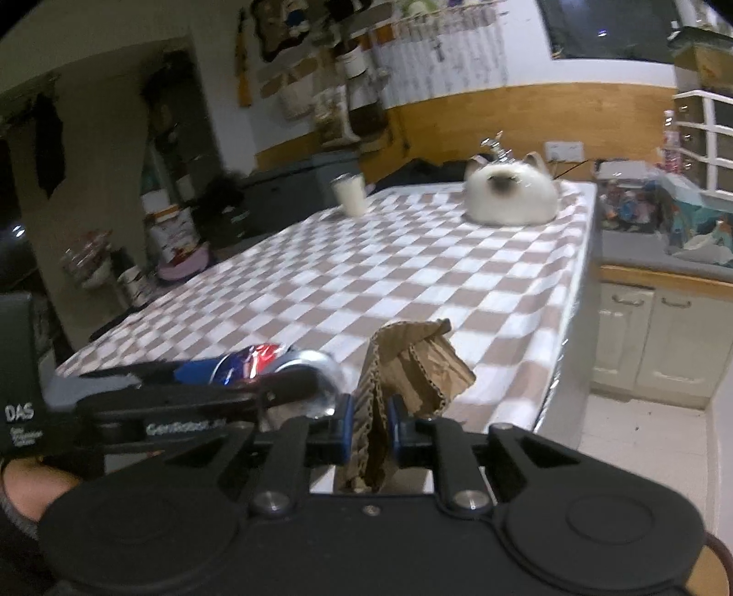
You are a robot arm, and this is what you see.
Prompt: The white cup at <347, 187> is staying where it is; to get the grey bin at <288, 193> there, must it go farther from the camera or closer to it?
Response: closer

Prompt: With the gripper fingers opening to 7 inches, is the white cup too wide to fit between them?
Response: No.

